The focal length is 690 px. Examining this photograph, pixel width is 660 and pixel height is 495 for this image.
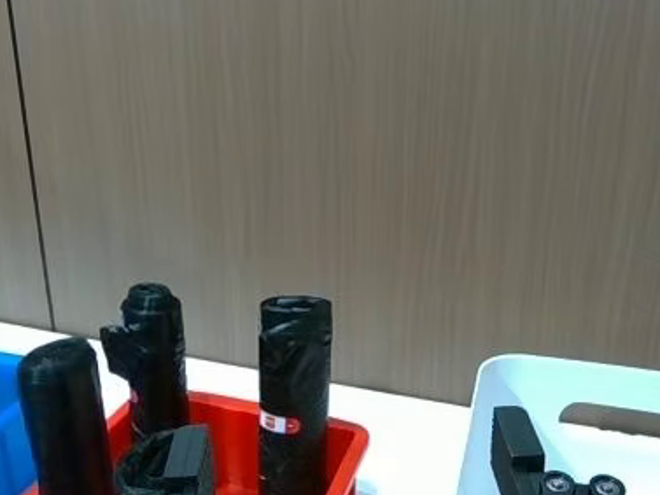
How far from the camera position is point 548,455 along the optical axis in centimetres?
48.1

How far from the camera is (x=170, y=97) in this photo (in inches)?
24.12

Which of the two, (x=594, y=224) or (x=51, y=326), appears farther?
(x=51, y=326)

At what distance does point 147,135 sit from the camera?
0.633m

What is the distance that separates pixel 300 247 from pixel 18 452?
274 mm

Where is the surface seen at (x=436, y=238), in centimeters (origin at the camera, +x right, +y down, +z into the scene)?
(8.9, -0.8, 57.6)

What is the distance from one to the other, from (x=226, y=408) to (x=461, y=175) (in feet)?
0.834

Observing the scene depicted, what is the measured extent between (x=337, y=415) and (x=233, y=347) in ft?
0.433

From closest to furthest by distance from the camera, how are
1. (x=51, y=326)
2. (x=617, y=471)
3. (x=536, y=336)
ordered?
1. (x=617, y=471)
2. (x=536, y=336)
3. (x=51, y=326)

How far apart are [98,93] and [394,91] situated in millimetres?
281

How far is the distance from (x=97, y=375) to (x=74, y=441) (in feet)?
0.118

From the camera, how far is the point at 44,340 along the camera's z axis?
0.731 m

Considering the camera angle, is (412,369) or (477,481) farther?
(412,369)

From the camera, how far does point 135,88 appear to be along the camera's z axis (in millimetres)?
622

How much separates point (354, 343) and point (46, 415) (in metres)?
0.325

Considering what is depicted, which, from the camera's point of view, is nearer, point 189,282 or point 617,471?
point 617,471

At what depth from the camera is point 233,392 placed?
2.108ft

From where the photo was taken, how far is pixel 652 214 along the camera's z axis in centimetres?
51.2

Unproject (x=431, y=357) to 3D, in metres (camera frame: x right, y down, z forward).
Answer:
(0.090, 0.098, 0.616)

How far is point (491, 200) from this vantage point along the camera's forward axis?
0.550 meters

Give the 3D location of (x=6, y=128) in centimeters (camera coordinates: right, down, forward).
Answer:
(-32.1, -11.8, 67.9)

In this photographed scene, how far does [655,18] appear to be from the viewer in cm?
46.7

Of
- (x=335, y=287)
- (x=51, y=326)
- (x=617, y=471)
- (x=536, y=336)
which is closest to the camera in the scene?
(x=617, y=471)
